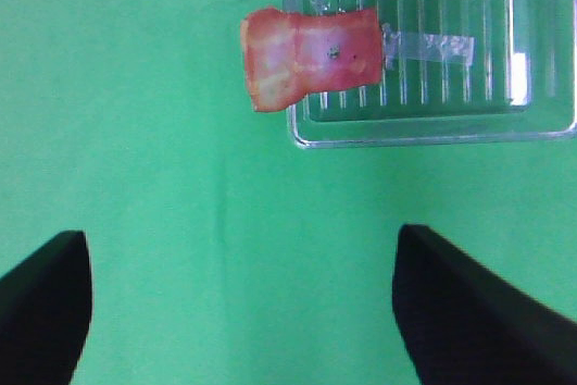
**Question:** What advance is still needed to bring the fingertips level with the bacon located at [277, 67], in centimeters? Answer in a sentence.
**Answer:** In the gripper's forward direction, the gap from the tips to the bacon located at [277, 67] measures 12.9 cm.

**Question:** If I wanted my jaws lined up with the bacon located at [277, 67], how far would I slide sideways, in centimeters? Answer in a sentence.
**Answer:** The side offset from the fingertips to the bacon located at [277, 67] works out to 1.8 cm to the right.

